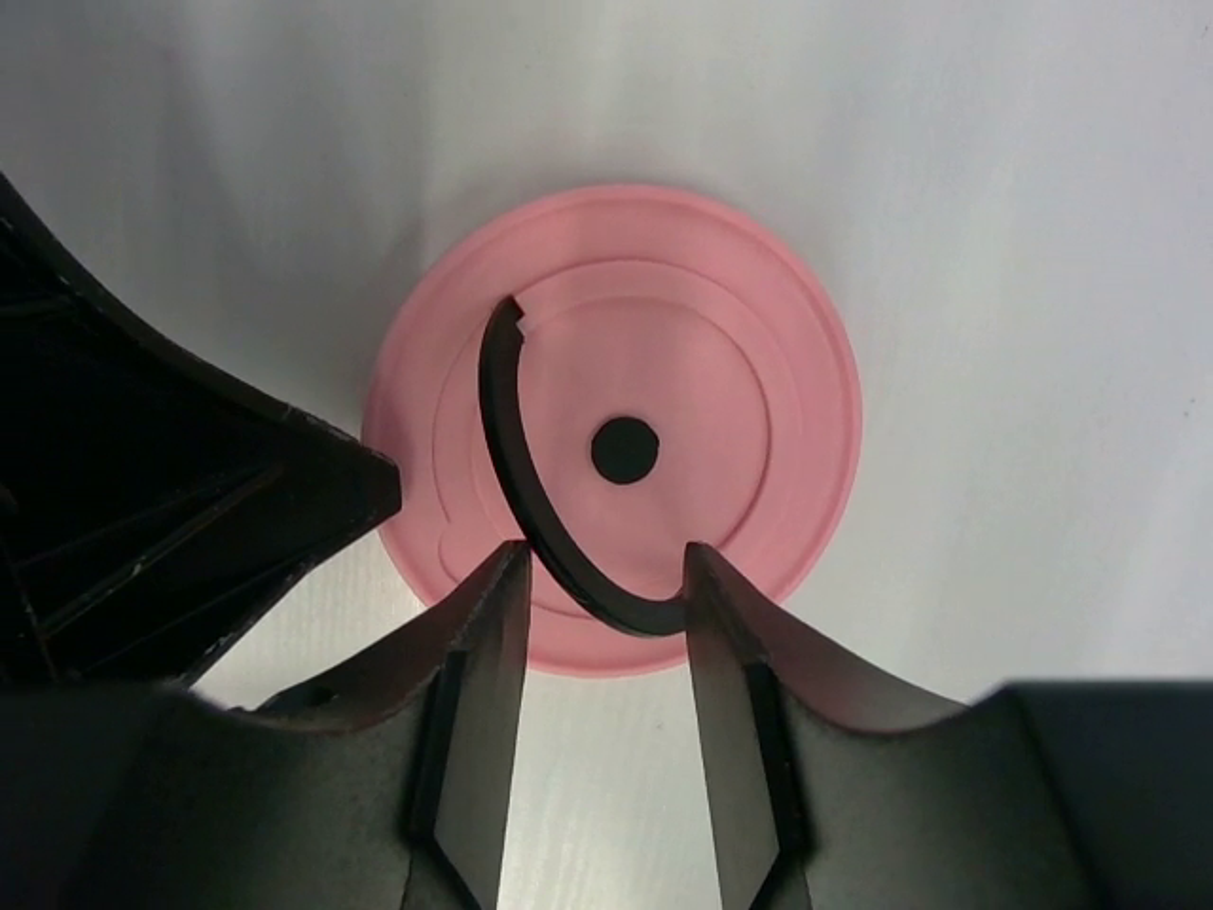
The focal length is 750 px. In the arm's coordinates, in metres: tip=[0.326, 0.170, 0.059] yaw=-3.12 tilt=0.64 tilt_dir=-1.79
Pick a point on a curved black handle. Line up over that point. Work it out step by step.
Curved black handle: at (633, 615)
Spot straight below the gripper: (577, 494)
Gap right in the image ≈ 0.007 m
Gap up in the image ≈ -0.015 m
Image right, in the arm's axes = (cos(yaw), sin(yaw)) = (cos(-3.12), sin(-3.12)) = (-1.000, -0.022)
Image up, in the arm's axes = (-sin(yaw), cos(yaw)) = (0.022, -1.000)
Move = gap right * image right + gap up * image up = 0.007 * (-1.000, -0.022) + (-0.015) * (0.022, -1.000) = (-0.007, 0.015) m
New position = tip + move = (0.326, 0.170) + (-0.007, 0.015) = (0.319, 0.185) m
Length of the move = sqrt((-0.007)^2 + 0.015^2) = 0.017 m
Lined up to begin with (within 0.02 m)? 0.017 < 0.02, so yes
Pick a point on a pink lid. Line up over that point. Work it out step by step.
Pink lid: at (675, 317)
Spot straight below the gripper: (577, 494)
Gap right in the image ≈ 0.027 m
Gap up in the image ≈ 0.044 m
Image right, in the arm's axes = (cos(yaw), sin(yaw)) = (cos(-3.12), sin(-3.12)) = (-1.000, -0.022)
Image up, in the arm's axes = (-sin(yaw), cos(yaw)) = (0.022, -1.000)
Move = gap right * image right + gap up * image up = 0.027 * (-1.000, -0.022) + 0.044 * (0.022, -1.000) = (-0.026, -0.045) m
New position = tip + move = (0.326, 0.170) + (-0.026, -0.045) = (0.300, 0.125) m
Length of the move = sqrt((-0.026)^2 + (-0.045)^2) = 0.052 m
Lined up to begin with (within 0.02 m)? 0.052 >= 0.02, so no
